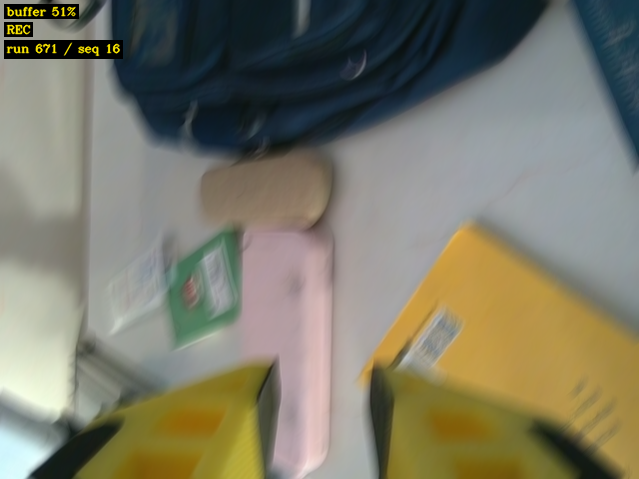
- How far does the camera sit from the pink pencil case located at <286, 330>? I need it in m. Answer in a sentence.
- The camera is separated from the pink pencil case located at <286, 330> by 0.319 metres.
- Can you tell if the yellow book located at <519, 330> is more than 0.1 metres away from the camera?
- Yes
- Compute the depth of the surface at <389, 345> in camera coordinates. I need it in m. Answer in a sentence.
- Seen from the camera, the surface at <389, 345> lies at a depth of 0.273 metres.
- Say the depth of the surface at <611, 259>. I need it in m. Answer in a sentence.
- The photo places the surface at <611, 259> at a depth of 0.203 metres.
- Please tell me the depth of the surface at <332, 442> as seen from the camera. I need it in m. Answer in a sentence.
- The camera sees the surface at <332, 442> at a depth of 0.325 metres.
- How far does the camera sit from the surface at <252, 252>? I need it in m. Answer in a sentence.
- The camera is separated from the surface at <252, 252> by 0.346 metres.
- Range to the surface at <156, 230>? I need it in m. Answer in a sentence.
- Relative to the camera, the surface at <156, 230> sits at a depth of 0.519 metres.
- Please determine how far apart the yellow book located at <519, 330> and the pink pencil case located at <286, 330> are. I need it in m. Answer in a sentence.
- Measured in 3D, the distance from the yellow book located at <519, 330> to the pink pencil case located at <286, 330> is 0.173 metres.
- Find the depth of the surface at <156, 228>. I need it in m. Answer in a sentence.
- Seen from the camera, the surface at <156, 228> lies at a depth of 0.519 metres.
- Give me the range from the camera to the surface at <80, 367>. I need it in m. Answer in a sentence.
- The surface at <80, 367> lies at roughly 0.711 metres from the camera.
